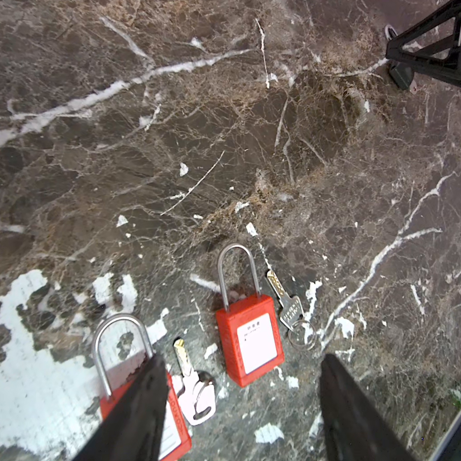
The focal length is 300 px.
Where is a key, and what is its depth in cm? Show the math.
Position in the image: (193, 380)
Endpoints: (177, 337), (206, 421)
Size in pixels = √((206 − 177)² + (421 − 337)²) = 89 px
Physical size ≈ 5.7 cm
Distance = focal length × physical size ÷ size in pixels = 300 × 5.7 ÷ 89 = 19.2 cm
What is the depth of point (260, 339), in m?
0.210
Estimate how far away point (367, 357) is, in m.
0.292
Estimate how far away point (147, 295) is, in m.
0.193
